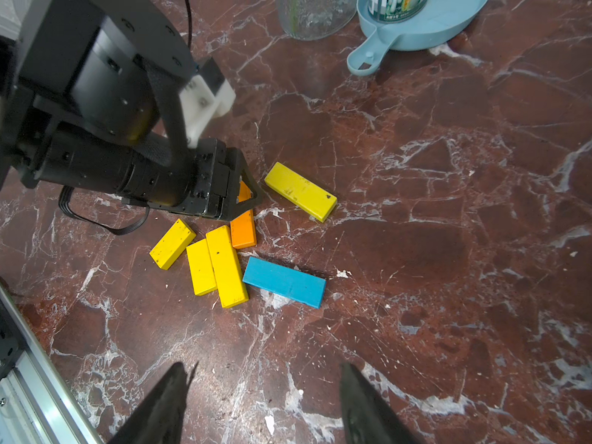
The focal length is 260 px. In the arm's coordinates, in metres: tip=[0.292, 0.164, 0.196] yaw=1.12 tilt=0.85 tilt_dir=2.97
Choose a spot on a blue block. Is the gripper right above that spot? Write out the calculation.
Blue block: at (284, 281)
Where the gripper would land: (316, 342)
Gap right in the image ≈ -0.030 m
Gap up in the image ≈ 0.058 m
Image right, in the arm's axes = (cos(yaw), sin(yaw)) = (cos(1.12), sin(1.12)) = (0.436, 0.900)
Image up, in the arm's axes = (-sin(yaw), cos(yaw)) = (-0.900, 0.436)
Move = gap right × image right + gap up × image up = -0.030 × (0.436, 0.900) + 0.058 × (-0.900, 0.436) = (-0.065, -0.002) m
New position = tip + move = (0.292, 0.164) + (-0.065, -0.002) = (0.227, 0.162) m
Distance to move = √((-0.065)² + (-0.002)²) = 0.065 m
Lined up (within 0.02 m)? 0.065 ≥ 0.02, so no
